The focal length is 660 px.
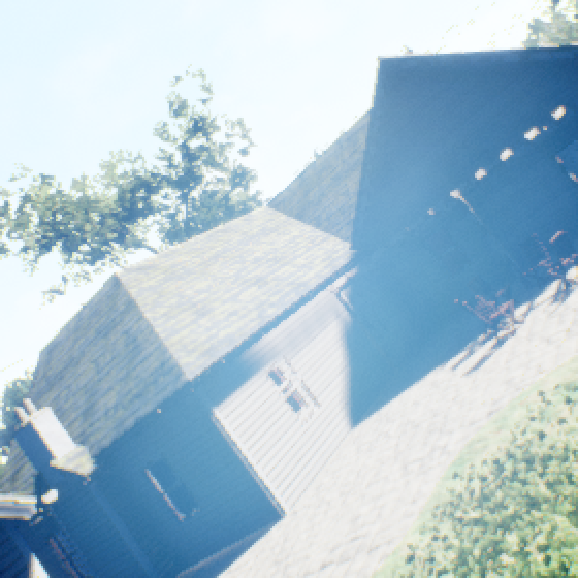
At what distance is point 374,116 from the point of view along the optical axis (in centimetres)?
2062

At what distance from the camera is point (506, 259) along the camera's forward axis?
17396 mm

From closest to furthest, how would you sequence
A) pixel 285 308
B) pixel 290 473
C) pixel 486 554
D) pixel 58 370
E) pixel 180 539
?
1. pixel 486 554
2. pixel 290 473
3. pixel 180 539
4. pixel 285 308
5. pixel 58 370

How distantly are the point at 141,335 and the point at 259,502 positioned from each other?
5.45 metres

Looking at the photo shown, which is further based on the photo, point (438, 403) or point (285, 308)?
point (285, 308)

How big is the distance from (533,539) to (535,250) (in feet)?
35.6

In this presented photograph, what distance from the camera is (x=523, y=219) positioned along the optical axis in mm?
19979

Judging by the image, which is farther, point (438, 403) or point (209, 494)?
point (209, 494)

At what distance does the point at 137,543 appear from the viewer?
1654 cm

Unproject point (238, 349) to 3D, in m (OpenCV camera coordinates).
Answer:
(-1.18, 1.32, 15.51)

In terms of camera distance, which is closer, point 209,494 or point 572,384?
point 572,384

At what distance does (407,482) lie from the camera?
36.1 ft

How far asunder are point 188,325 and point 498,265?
394 inches

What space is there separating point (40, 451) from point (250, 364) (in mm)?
5811

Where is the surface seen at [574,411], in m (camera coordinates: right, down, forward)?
(3.72, 1.55, 8.84)

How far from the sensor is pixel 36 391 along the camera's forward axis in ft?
76.2

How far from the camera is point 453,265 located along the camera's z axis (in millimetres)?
26779

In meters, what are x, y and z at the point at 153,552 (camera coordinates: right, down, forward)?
(-3.27, 6.22, 16.74)

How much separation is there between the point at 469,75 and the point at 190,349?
37.8 feet

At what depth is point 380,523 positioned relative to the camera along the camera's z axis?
33.7 feet

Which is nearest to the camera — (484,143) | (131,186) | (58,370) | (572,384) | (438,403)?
(572,384)

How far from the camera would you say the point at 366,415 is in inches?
694

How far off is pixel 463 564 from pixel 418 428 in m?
5.89
